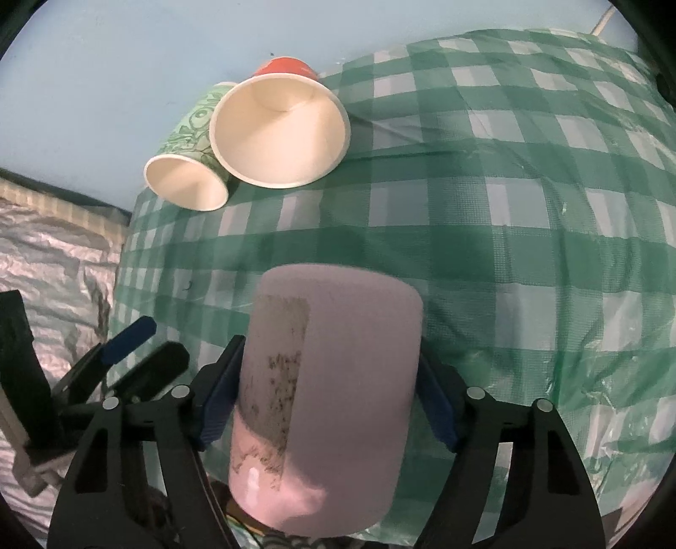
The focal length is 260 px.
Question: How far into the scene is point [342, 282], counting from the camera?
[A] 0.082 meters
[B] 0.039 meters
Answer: A

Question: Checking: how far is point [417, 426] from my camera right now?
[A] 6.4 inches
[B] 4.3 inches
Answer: B

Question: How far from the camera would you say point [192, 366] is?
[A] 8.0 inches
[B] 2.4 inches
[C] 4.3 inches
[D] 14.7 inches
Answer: A

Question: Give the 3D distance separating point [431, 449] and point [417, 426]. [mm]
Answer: 15 millimeters.

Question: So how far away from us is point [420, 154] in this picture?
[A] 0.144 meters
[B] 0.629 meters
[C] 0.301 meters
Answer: A

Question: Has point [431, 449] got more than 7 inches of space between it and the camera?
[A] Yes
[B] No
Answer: B

